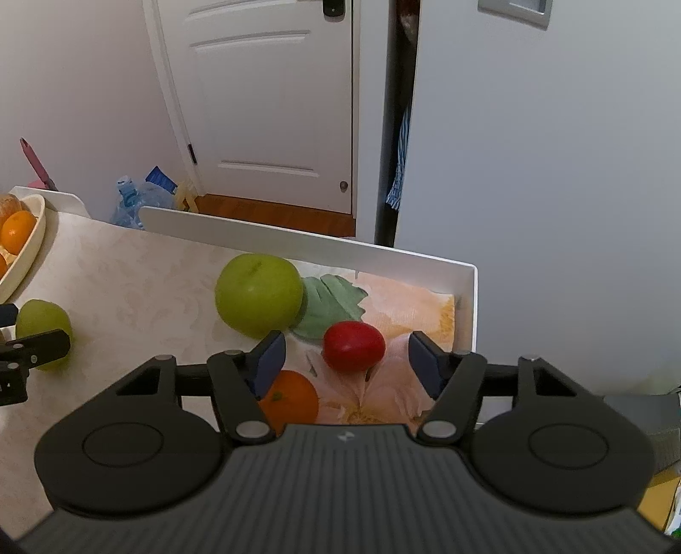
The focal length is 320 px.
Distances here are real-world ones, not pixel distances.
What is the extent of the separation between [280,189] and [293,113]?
1.285 ft

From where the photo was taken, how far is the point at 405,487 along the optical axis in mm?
41

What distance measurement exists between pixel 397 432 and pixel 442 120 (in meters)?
0.197

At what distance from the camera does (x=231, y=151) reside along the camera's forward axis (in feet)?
4.113

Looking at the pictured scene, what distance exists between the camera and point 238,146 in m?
1.225

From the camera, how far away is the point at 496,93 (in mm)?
166

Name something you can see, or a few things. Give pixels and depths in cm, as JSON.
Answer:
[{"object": "brown wooden floor", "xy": [277, 214], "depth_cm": 139.7}, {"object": "pale grey cabinet door", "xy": [553, 191], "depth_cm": 20.6}, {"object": "red fruit", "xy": [353, 346], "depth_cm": 16.6}]

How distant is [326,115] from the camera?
103.2cm

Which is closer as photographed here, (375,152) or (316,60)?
(375,152)

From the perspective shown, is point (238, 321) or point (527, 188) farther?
point (527, 188)

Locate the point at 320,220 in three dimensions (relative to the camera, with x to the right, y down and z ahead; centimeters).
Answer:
(-10.1, -18.6, 136.8)

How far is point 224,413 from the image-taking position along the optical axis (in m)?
0.062

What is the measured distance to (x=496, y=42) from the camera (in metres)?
0.140

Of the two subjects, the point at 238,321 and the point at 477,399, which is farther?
the point at 238,321

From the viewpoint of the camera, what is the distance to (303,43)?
2.737 ft

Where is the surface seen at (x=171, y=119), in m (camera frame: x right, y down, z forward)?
(-0.769, -0.641, 1.156)

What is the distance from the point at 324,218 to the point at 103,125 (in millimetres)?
1008

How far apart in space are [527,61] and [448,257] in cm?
19.0
